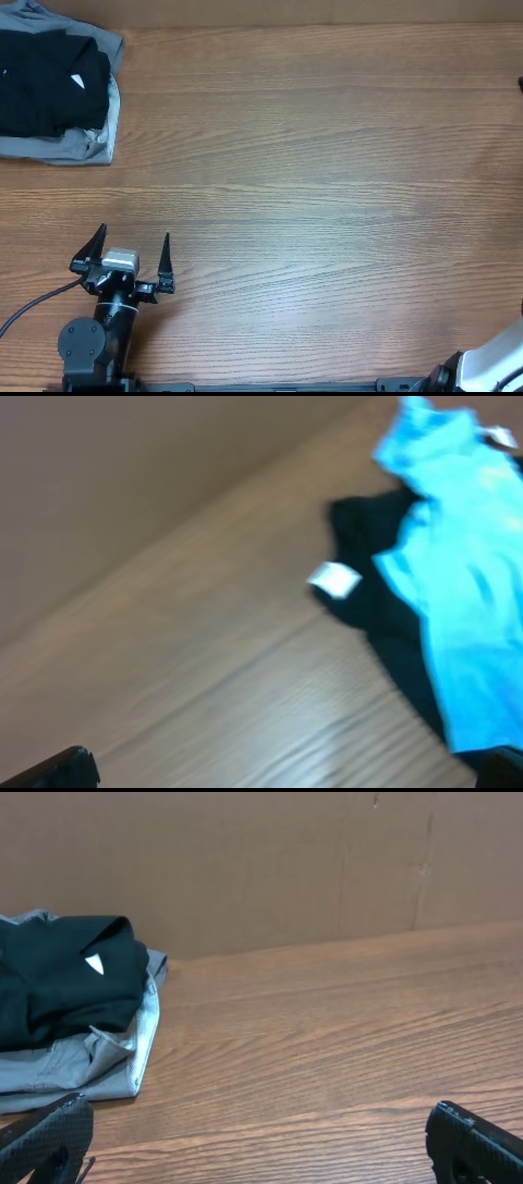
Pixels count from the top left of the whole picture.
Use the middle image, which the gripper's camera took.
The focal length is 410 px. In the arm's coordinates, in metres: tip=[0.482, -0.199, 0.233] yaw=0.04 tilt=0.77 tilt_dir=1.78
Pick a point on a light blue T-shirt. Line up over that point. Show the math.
Light blue T-shirt: at (506, 635)
Going straight down, the gripper lands at: (338, 761)
Gap right in the image ≈ 0.130 m
Gap up in the image ≈ 0.089 m
Image right, in the arm's axes = (cos(yaw), sin(yaw)) = (cos(0.04), sin(0.04)) = (0.999, 0.040)
Image up, in the arm's axes = (-sin(yaw), cos(yaw)) = (-0.040, 0.999)
Move = gap right * image right + gap up * image up = 0.130 * (0.999, 0.040) + 0.089 * (-0.040, 0.999) = (0.126, 0.094) m
Target = tip + move = (0.482, -0.199) + (0.126, 0.094) = (0.608, -0.105) m
Length of the move = sqrt(0.126^2 + 0.094^2) = 0.157 m
Lined up to begin with (within 0.02 m)? 0.157 >= 0.02, so no
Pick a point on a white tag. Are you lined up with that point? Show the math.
White tag: at (330, 580)
Going straight down, the gripper lands at: (338, 761)
Gap right in the image ≈ 0.000 m
Gap up in the image ≈ 0.145 m
Image right, in the arm's axes = (cos(yaw), sin(yaw)) = (cos(0.04), sin(0.04)) = (0.999, 0.040)
Image up, in the arm's axes = (-sin(yaw), cos(yaw)) = (-0.040, 0.999)
Move = gap right * image right + gap up * image up = 0.000 * (0.999, 0.040) + 0.145 * (-0.040, 0.999) = (-0.006, 0.145) m
Target = tip + move = (0.482, -0.199) + (-0.006, 0.145) = (0.476, -0.054) m
Length of the move = sqrt((-0.006)^2 + 0.145^2) = 0.145 m
Lined up (within 0.02 m)? 0.145 >= 0.02, so no
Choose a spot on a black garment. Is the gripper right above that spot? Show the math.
Black garment: at (372, 602)
Going straight down, the gripper lands at: (338, 761)
Gap right in the image ≈ 0.034 m
Gap up in the image ≈ 0.125 m
Image right, in the arm's axes = (cos(yaw), sin(yaw)) = (cos(0.04), sin(0.04)) = (0.999, 0.040)
Image up, in the arm's axes = (-sin(yaw), cos(yaw)) = (-0.040, 0.999)
Move = gap right * image right + gap up * image up = 0.034 * (0.999, 0.040) + 0.125 * (-0.040, 0.999) = (0.029, 0.126) m
Target = tip + move = (0.482, -0.199) + (0.029, 0.126) = (0.511, -0.073) m
Length of the move = sqrt(0.029^2 + 0.126^2) = 0.129 m
Lined up (within 0.02 m)? 0.129 >= 0.02, so no
